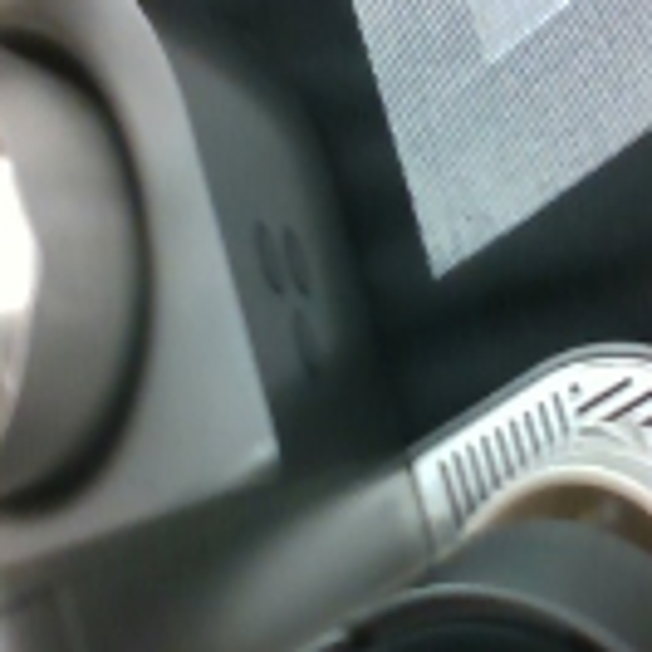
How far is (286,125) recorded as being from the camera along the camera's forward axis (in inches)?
17.16

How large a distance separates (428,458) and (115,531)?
0.439ft

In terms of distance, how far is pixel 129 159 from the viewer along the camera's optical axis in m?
0.36

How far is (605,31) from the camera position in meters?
0.44

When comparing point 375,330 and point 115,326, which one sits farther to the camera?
point 375,330

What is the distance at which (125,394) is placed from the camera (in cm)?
35.6

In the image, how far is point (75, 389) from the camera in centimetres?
34.0

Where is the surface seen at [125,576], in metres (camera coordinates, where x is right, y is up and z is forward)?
(-0.043, -0.035, 0.258)

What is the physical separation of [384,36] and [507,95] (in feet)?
0.17

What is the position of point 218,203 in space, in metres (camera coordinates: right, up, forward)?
(-0.031, 0.024, 0.351)

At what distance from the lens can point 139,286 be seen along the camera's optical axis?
35.4cm

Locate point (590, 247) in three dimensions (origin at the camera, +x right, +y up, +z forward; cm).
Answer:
(9.8, 1.9, 44.0)

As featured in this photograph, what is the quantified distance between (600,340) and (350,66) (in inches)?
4.78

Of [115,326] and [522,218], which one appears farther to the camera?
[522,218]

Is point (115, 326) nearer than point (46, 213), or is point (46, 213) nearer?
point (46, 213)

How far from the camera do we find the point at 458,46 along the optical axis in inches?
18.09

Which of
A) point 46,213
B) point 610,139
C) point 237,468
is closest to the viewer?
point 46,213

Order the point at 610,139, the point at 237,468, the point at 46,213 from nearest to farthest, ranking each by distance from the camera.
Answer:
1. the point at 46,213
2. the point at 237,468
3. the point at 610,139

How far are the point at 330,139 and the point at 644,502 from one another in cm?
18.9

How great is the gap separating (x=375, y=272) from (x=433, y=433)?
0.163 ft

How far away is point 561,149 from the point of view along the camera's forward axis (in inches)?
17.50

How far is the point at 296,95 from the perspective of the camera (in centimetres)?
47.1

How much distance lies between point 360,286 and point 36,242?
173mm
